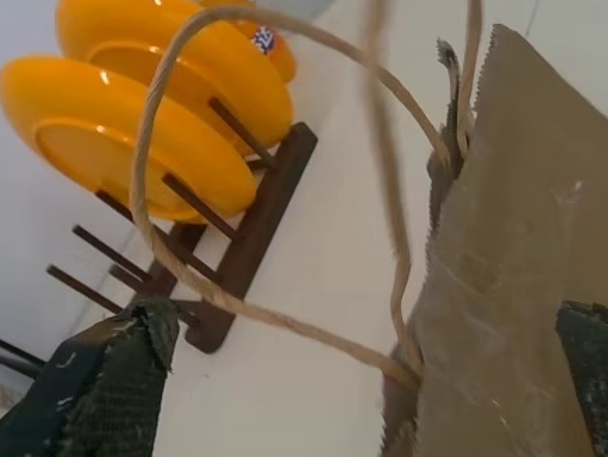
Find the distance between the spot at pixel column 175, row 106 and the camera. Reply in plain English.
That's 33.8 cm.
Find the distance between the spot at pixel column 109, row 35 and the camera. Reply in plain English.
That's 38.6 cm.
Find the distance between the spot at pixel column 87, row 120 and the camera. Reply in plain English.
That's 34.8 cm.
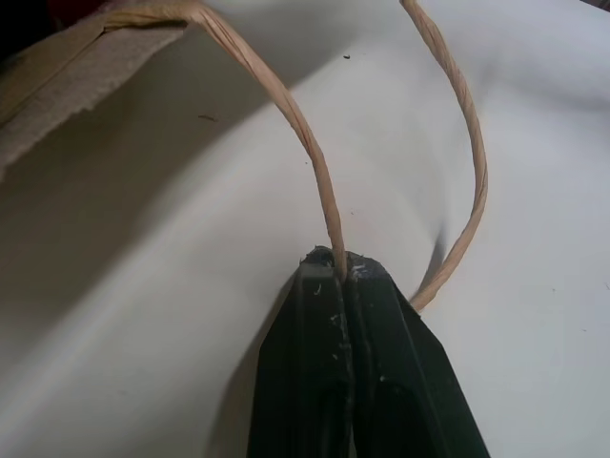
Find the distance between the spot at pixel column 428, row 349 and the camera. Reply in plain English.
That's 6.6 cm.
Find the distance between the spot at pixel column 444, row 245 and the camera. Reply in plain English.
That's 11.8 cm.
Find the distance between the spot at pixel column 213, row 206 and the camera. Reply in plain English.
That's 10.6 cm.
